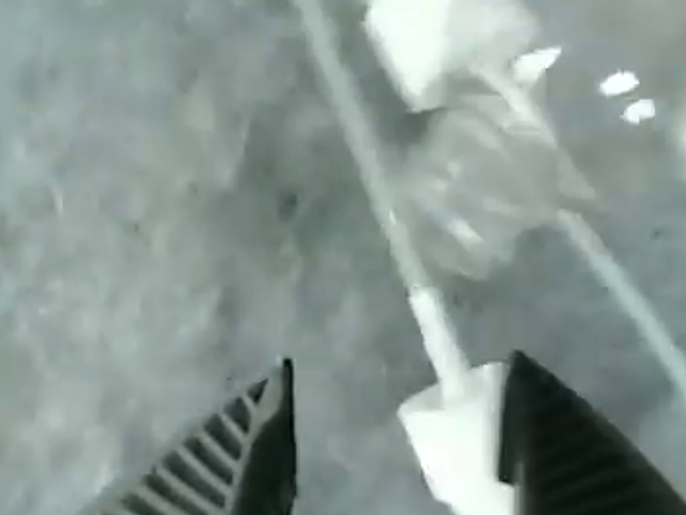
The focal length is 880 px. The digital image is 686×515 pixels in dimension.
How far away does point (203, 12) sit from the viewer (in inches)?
6.20

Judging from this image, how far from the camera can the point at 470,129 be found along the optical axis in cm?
14.2

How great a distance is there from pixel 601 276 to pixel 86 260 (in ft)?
0.300

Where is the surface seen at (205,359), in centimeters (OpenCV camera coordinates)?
(-2.5, 1.9, 15.9)

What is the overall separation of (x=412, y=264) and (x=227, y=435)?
0.051m

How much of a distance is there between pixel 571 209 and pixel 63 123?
91 millimetres

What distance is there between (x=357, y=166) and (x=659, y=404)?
0.066m

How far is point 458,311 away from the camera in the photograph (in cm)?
15.2

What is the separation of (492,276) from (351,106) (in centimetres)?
3.8

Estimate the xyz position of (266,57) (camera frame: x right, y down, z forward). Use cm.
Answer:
(-1.3, -3.5, 15.6)

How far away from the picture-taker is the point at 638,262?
0.146 m

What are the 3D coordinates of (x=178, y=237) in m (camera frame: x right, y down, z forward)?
(-0.029, -0.004, 0.159)

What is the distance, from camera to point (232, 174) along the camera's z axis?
0.157m

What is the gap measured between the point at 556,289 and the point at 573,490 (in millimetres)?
54

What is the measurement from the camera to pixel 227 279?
158 millimetres

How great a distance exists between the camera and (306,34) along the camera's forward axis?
0.155 meters

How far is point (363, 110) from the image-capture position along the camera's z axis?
153 mm

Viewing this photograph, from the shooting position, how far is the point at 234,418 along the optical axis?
119 mm
